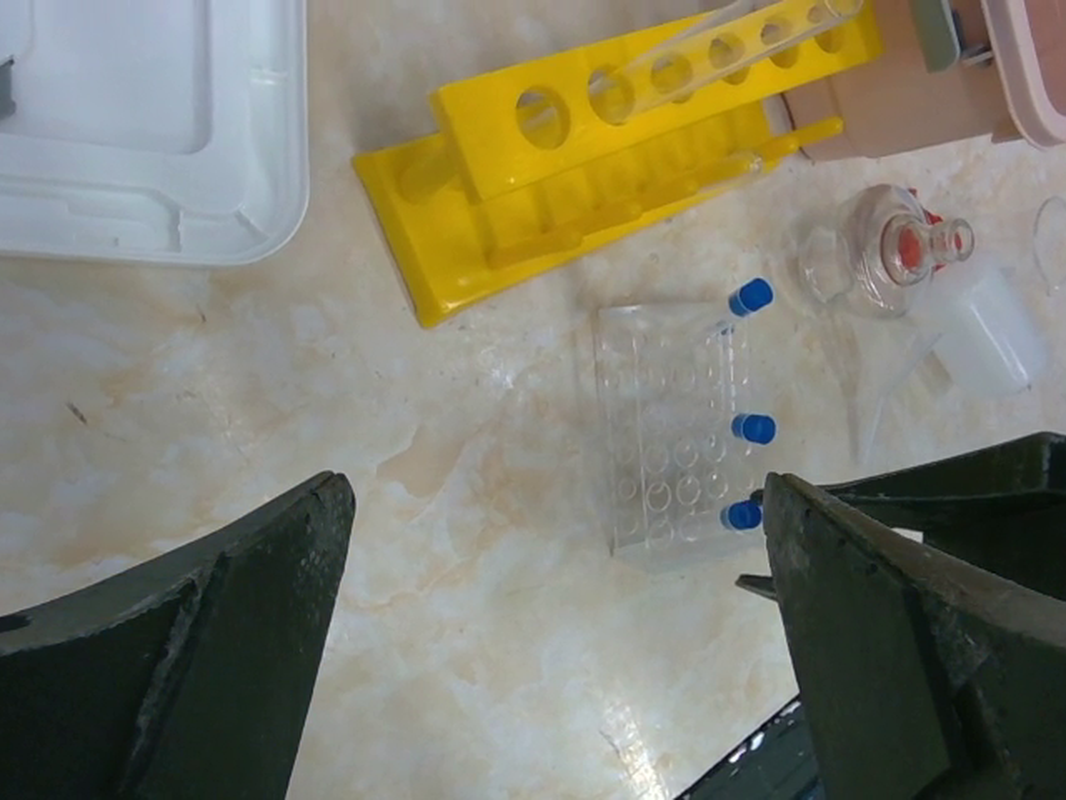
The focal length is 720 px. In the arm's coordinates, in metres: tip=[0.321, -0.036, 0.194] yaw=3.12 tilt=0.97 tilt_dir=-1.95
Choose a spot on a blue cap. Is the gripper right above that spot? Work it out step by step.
Blue cap: pixel (742, 517)
Spot straight below the gripper: (366, 448)
Error right in the image: about 0.146 m
Error up in the image: about -0.030 m
Image right, in the arm's axes = (cos(yaw), sin(yaw)) = (cos(3.12), sin(3.12)) = (-1.000, 0.022)
Image up, in the arm's axes = (-sin(yaw), cos(yaw)) = (-0.022, -1.000)
Move = error right * image right + error up * image up = 0.146 * (-1.000, 0.022) + (-0.030) * (-0.022, -1.000) = (-0.145, 0.033) m
Goal = tip + move = (0.321, -0.036) + (-0.145, 0.033) = (0.176, -0.003) m
Length of the move = sqrt((-0.145)^2 + 0.033^2) = 0.149 m
Lined up (within 0.02 m)? 0.149 >= 0.02, so no
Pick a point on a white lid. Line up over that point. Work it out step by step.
White lid: pixel (139, 165)
Spot straight below the gripper: (366, 448)
Error right in the image: about -0.087 m
Error up in the image: about 0.106 m
Image right, in the arm's axes = (cos(yaw), sin(yaw)) = (cos(3.12), sin(3.12)) = (-1.000, 0.022)
Image up, in the arm's axes = (-sin(yaw), cos(yaw)) = (-0.022, -1.000)
Move = error right * image right + error up * image up = -0.087 * (-1.000, 0.022) + 0.106 * (-0.022, -1.000) = (0.085, -0.108) m
Goal = tip + move = (0.321, -0.036) + (0.085, -0.108) = (0.406, -0.144) m
Length of the move = sqrt(0.085^2 + (-0.108)^2) = 0.137 m
Lined up to begin with (within 0.02 m)? 0.137 >= 0.02, so no
